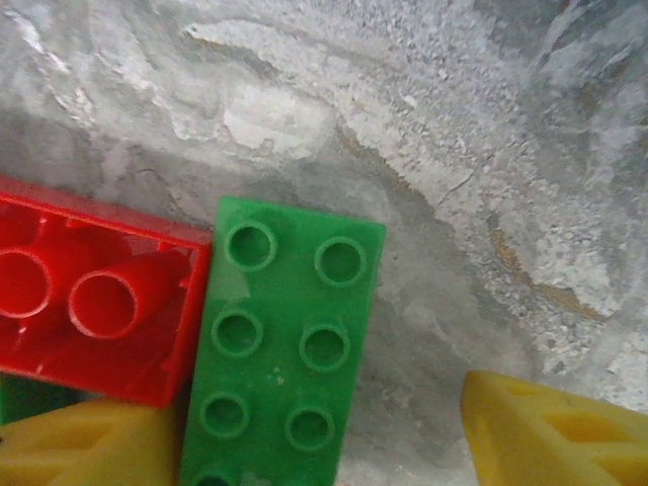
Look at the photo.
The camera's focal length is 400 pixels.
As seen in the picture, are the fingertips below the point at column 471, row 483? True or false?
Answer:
False
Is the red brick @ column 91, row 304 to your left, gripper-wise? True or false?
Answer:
True
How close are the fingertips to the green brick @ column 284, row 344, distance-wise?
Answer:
Roughly 2.8 cm
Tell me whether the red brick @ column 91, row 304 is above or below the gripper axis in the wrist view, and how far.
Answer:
3.0 cm up
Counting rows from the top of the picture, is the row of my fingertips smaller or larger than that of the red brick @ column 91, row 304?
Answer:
Larger
